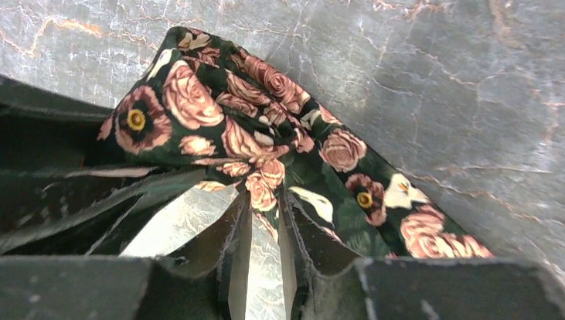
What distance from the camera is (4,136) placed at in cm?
9.5

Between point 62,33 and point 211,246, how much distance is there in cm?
27.3

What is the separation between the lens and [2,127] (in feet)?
0.304

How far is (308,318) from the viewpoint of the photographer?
0.190ft

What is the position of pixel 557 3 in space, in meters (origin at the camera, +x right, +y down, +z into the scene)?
(0.095, -0.054, 0.120)

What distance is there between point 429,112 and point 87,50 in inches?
9.72

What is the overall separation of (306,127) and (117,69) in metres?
0.158

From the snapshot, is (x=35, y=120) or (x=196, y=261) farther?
(x=35, y=120)

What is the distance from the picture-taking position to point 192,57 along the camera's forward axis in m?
0.126

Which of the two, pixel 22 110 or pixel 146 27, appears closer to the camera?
pixel 22 110

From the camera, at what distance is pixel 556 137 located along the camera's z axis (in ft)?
0.401

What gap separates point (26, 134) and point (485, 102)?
162 mm

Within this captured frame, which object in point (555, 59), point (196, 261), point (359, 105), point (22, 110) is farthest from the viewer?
point (359, 105)

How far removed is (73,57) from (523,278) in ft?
1.022

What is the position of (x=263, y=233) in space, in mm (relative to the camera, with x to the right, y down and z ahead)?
(-10, 40, 185)

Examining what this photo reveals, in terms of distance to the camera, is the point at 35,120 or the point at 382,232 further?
the point at 382,232

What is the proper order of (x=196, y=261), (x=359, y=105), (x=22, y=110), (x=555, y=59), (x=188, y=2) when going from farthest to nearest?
(x=188, y=2) > (x=359, y=105) > (x=555, y=59) > (x=22, y=110) > (x=196, y=261)

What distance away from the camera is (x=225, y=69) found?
5.37 inches

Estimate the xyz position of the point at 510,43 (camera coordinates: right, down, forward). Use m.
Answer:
(0.084, -0.043, 0.127)

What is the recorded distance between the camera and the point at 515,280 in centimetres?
3.4

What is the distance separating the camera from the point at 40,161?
4.38 inches

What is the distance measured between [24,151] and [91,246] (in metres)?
0.038

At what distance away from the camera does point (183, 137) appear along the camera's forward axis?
0.371 ft
